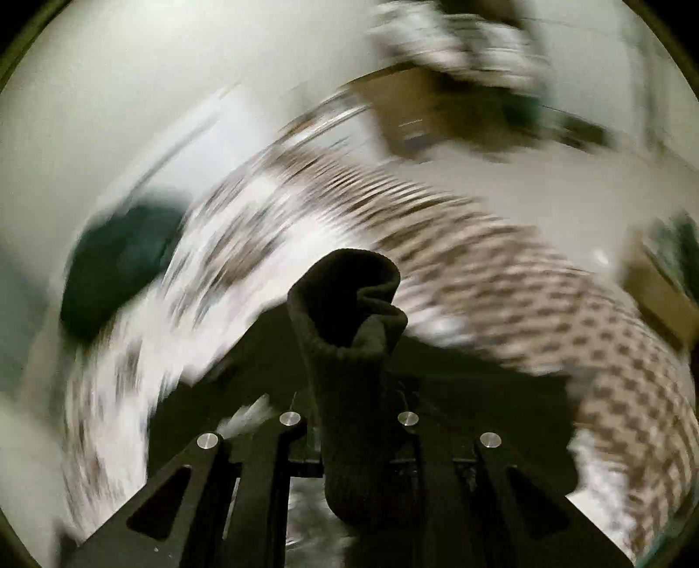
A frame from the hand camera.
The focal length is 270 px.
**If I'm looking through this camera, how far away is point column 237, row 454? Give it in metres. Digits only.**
0.065

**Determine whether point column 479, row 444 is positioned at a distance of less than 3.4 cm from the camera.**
No

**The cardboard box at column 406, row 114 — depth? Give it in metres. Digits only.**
1.145

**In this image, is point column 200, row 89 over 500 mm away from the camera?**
Yes

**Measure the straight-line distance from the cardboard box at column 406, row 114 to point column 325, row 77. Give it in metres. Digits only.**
0.582

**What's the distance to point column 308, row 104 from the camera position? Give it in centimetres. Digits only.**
126.1

